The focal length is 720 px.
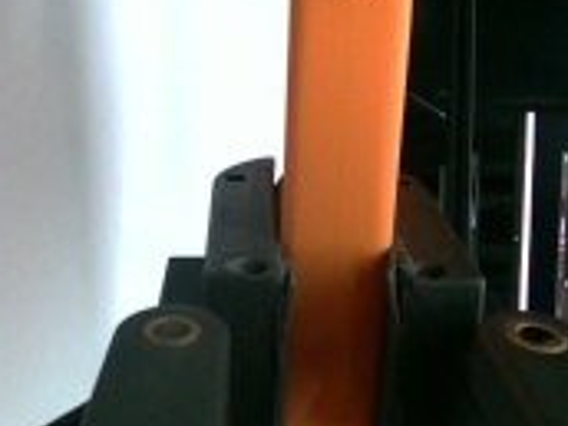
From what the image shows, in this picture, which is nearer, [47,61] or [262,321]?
[262,321]

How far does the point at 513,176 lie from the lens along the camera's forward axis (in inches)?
49.50

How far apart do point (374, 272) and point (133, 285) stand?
16.2 cm

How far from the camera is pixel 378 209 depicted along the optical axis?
7.9 centimetres

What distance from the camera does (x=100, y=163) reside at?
20.6 centimetres

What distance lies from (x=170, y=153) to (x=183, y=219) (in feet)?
0.091

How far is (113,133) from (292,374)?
14.5 centimetres

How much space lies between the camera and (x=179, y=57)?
261 millimetres

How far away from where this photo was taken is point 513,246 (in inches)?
48.30

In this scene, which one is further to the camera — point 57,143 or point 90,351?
point 90,351

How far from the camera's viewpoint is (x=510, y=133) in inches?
47.97

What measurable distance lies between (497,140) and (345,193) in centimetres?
123.2

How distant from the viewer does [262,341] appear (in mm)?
77

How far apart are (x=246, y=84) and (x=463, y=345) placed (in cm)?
27.4

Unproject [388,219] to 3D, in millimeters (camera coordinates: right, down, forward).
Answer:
(11, 1, 80)

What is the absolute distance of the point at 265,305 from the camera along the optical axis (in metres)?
0.075

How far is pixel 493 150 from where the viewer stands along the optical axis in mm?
1256

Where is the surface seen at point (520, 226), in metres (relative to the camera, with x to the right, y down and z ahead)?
(0.384, 0.020, 1.202)

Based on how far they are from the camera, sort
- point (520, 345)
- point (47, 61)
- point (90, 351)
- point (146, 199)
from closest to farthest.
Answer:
point (520, 345) < point (47, 61) < point (90, 351) < point (146, 199)

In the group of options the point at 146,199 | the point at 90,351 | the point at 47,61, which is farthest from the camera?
the point at 146,199

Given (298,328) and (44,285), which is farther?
(44,285)

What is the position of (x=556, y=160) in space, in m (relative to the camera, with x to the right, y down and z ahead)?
(0.431, -0.085, 1.165)

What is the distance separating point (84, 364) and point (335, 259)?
0.142m
